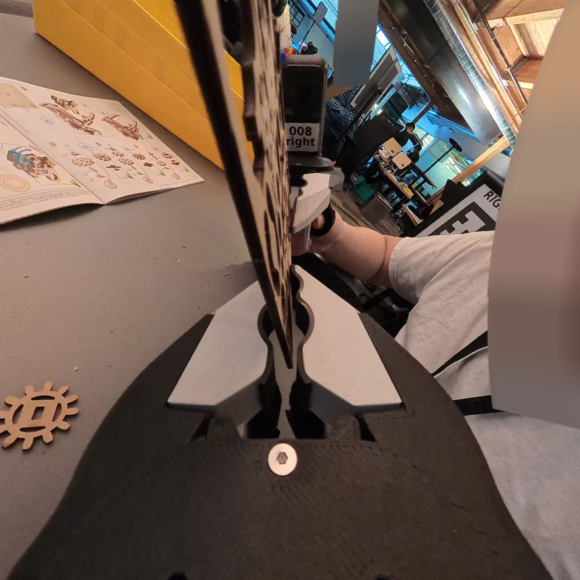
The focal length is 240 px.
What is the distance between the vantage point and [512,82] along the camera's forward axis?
4357mm

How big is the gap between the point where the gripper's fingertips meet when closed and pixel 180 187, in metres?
0.226

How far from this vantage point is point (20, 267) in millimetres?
149

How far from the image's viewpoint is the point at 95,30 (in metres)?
0.284

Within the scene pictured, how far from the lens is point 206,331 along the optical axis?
88mm

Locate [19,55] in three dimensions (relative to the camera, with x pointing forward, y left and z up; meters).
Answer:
(0.253, 0.282, 0.244)

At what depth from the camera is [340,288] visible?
14.67 inches

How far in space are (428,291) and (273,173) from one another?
0.379 m

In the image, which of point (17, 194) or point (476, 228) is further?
point (476, 228)

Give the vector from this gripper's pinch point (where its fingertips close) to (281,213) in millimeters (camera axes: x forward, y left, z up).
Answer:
(-61, 3, 14)

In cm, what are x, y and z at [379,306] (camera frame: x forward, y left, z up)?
(208.0, -76.6, -14.1)

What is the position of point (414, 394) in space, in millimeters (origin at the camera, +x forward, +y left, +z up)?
(67, -34, -29)

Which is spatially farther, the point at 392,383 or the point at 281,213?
the point at 281,213

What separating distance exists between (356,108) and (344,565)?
6.310 feet

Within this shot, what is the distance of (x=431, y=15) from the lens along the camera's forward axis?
426.1 centimetres

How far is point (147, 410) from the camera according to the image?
0.063m

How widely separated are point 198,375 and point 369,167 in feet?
17.249

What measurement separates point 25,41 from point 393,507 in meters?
0.502

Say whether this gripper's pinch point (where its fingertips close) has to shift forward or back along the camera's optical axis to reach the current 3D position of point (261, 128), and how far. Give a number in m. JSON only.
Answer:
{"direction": "back", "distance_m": 0.094}

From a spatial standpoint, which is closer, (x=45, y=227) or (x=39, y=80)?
(x=45, y=227)

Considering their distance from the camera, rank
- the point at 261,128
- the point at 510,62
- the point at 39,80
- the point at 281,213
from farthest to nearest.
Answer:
the point at 510,62 → the point at 39,80 → the point at 281,213 → the point at 261,128

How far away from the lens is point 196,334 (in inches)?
3.41

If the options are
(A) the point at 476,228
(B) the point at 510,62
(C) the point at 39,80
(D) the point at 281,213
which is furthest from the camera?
(B) the point at 510,62

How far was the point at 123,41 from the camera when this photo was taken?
0.289 meters

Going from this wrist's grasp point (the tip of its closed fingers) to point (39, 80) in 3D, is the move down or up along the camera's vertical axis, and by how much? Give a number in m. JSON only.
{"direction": "up", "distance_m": 0.203}

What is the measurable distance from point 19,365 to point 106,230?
11.7 centimetres

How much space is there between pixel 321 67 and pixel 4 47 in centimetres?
32.2
